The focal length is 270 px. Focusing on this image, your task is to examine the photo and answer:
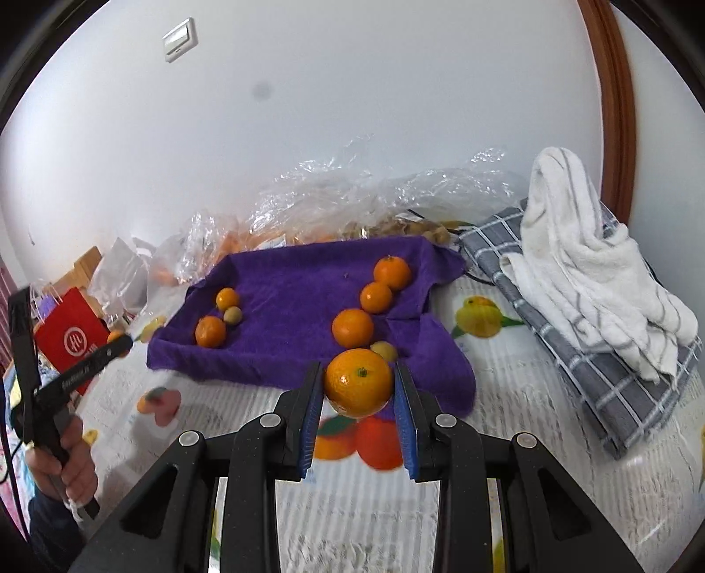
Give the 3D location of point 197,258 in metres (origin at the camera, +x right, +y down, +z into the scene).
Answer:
(-0.289, -0.075, 0.424)

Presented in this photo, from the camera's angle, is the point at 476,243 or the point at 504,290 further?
the point at 476,243

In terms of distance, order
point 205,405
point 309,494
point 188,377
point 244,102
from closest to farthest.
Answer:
point 309,494 → point 205,405 → point 188,377 → point 244,102

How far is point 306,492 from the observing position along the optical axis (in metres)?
0.16

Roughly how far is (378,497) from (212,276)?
0.37 m

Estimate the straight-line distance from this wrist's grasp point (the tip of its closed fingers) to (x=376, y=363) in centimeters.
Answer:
2.3

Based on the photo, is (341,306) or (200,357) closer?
(200,357)

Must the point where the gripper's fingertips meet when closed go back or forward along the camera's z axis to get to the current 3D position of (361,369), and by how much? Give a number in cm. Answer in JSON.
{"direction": "back", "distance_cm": 2.3}

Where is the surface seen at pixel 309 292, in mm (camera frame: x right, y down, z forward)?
(-63, -11, 348)

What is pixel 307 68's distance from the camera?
1.042 feet

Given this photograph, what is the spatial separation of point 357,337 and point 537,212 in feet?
0.92

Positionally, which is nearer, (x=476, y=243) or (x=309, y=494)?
(x=309, y=494)

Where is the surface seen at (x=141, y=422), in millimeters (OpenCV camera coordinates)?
(-259, 146, 222)

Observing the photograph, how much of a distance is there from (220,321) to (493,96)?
52.2 cm

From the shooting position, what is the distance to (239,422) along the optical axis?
218 mm

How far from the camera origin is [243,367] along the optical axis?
238 mm

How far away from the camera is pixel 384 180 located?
359 millimetres

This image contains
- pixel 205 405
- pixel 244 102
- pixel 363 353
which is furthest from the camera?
pixel 244 102

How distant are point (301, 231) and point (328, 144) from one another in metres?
0.16

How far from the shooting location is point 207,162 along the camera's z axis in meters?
0.44

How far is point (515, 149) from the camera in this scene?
0.35 meters

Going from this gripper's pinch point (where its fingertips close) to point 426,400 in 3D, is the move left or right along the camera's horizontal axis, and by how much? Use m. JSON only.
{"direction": "right", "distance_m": 0.023}

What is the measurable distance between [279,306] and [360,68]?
1.271ft

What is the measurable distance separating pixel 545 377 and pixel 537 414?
38 millimetres

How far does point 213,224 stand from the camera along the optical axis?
0.44 metres

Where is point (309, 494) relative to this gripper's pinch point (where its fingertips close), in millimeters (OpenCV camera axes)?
(-36, 105, 30)

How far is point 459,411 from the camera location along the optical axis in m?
0.19
